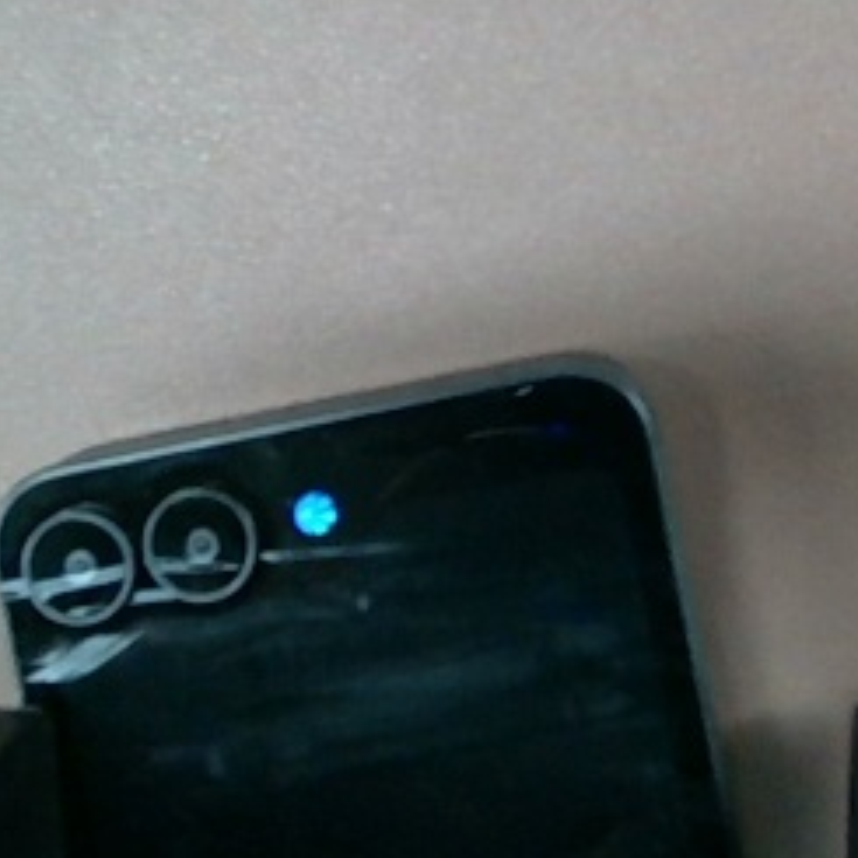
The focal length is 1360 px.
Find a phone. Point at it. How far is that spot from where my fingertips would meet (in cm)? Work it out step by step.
Where the fingertips would meet: at (465, 740), depth: about 16.4 cm
Phone: at (355, 653), depth: about 14.3 cm
Ahead = object depth - fingertip depth = 14.3 - 16.4 = -2.1 cm
Right of the fingertips: about -1.0 cm
Down from the fingertips: about -1.7 cm
Total distance = sqrt(ahead^2 + right^2 + down^2) = sqrt((-2.1)^2 + (-1.0)^2 + (-1.7)^2) = 2.9 cm
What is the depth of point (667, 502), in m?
0.144
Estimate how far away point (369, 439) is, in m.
0.143
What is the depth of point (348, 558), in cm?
14.3
